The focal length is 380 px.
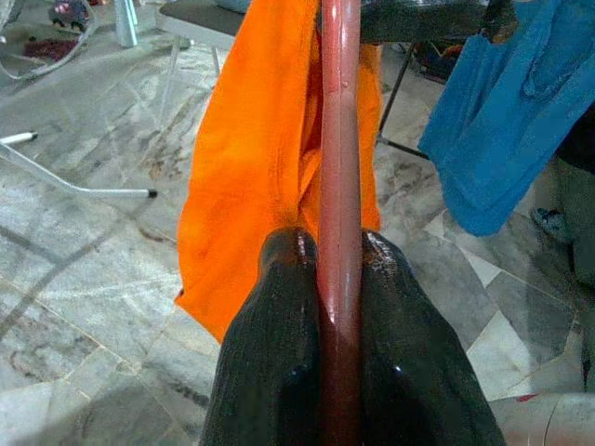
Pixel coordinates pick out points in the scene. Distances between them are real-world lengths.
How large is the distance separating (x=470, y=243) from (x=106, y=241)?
1.047 m

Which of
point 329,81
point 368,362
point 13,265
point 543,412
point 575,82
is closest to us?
point 368,362

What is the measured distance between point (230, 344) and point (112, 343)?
881mm

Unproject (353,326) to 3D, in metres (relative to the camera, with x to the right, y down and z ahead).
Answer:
(0.009, 0.018, 0.066)

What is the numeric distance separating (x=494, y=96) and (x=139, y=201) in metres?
0.957

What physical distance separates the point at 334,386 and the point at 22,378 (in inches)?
36.42

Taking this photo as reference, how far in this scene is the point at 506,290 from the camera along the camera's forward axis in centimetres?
106.8

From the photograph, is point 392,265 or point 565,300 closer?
point 392,265

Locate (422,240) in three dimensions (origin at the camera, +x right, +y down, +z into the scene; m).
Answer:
(0.365, 0.052, 1.148)

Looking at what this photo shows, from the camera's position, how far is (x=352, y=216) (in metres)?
0.075

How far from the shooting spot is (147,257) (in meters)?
0.960

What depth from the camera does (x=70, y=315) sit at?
32.98 inches

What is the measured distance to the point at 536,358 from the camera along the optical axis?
3.079 ft

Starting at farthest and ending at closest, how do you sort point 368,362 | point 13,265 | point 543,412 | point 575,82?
1. point 13,265
2. point 575,82
3. point 543,412
4. point 368,362

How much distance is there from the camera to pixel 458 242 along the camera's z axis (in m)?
1.169

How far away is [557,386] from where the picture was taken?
0.895 meters

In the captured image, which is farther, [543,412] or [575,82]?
[575,82]

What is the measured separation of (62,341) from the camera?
0.800 metres

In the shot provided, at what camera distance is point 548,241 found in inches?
48.57

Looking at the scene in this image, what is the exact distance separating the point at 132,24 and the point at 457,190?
1.510 m

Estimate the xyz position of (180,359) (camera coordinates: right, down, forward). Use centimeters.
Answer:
(-26.1, 29.4, 81.4)

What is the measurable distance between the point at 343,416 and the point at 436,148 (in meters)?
1.093

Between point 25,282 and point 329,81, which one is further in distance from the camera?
point 25,282
